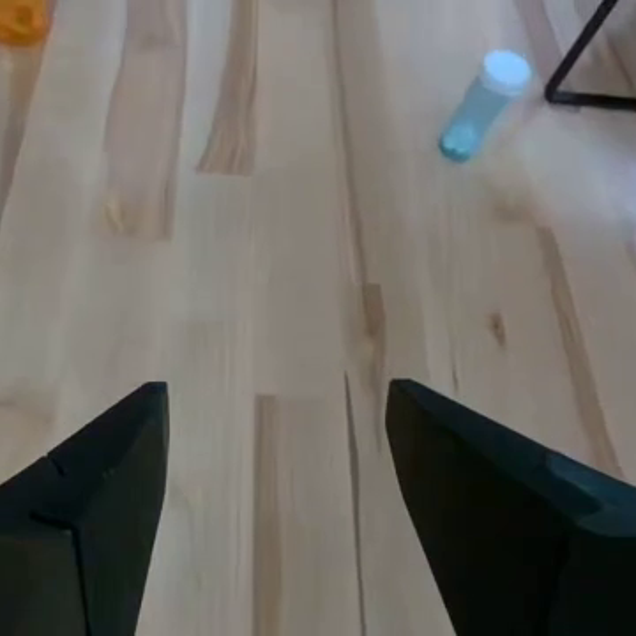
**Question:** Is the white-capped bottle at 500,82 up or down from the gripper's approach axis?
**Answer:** up

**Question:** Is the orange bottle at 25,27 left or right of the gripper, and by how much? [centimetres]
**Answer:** left 13.8

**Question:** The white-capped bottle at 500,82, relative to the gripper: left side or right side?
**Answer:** right

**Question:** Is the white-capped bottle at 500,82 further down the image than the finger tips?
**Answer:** no

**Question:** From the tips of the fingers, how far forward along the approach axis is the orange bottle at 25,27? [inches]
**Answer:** 11.3

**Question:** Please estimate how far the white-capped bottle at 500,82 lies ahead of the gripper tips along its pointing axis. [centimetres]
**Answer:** 22.5

